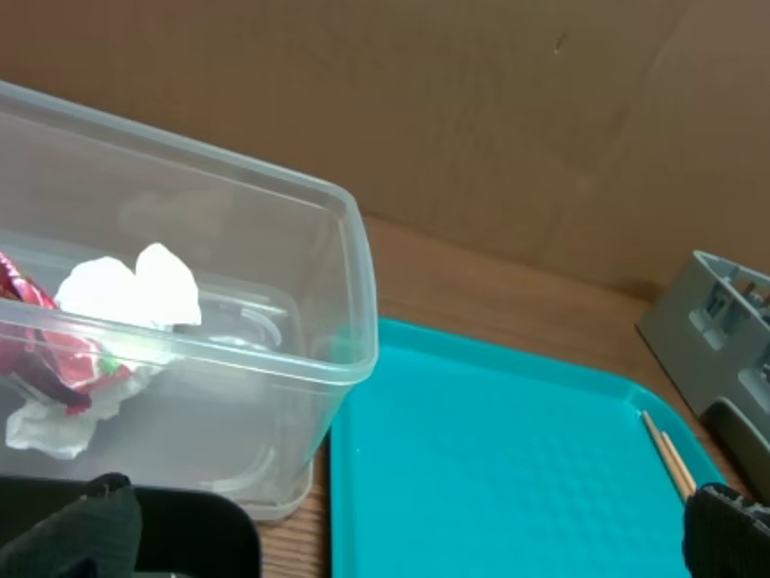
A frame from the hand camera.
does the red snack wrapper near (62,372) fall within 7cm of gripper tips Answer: no
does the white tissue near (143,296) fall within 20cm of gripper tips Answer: no
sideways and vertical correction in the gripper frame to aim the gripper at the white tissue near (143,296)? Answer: left 14.9cm and down 6.3cm
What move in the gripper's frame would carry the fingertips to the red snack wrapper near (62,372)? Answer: left 12.7cm, down 4.1cm and forward 10.3cm
